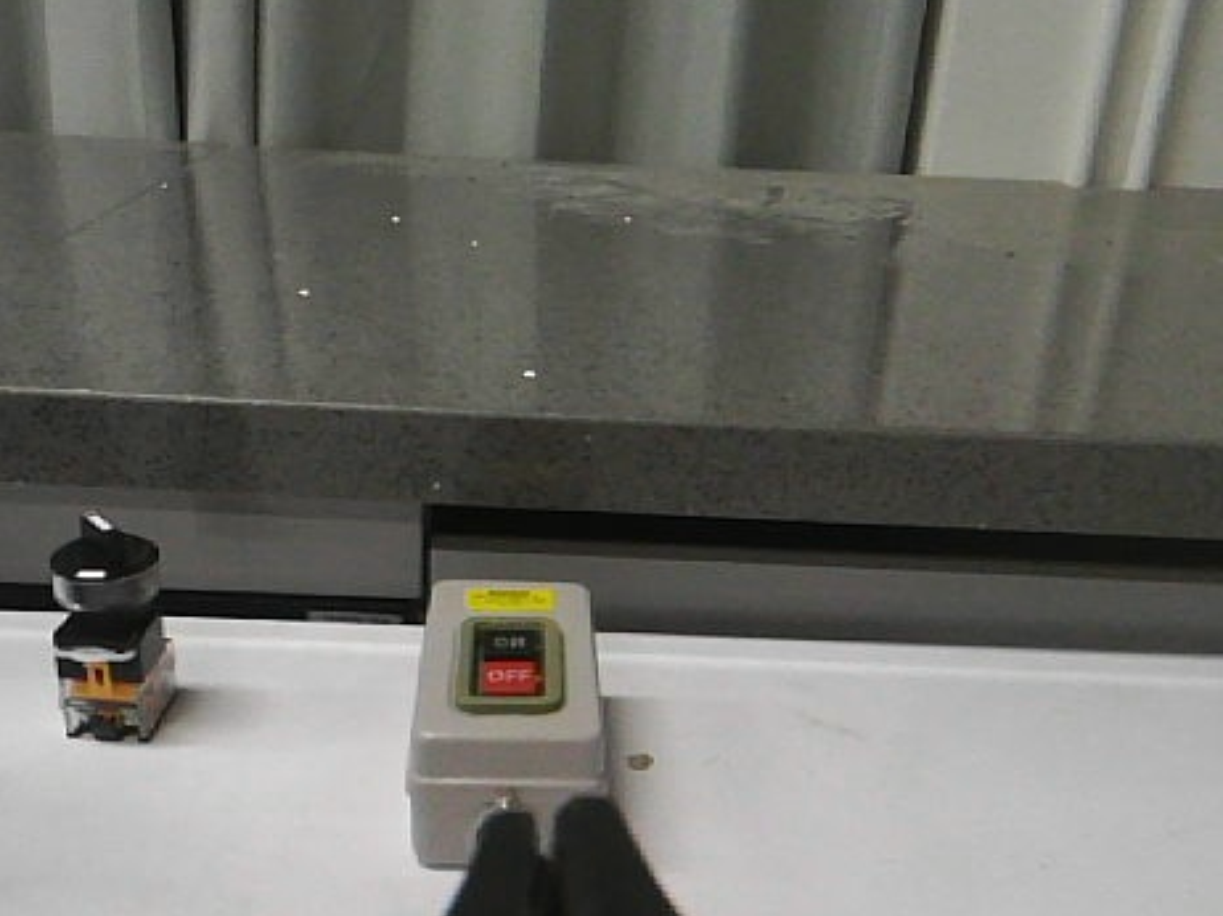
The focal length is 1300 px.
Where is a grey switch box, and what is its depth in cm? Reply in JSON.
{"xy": [509, 737], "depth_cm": 37.9}
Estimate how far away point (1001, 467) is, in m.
0.498
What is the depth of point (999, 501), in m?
0.504
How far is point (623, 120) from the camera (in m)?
1.130
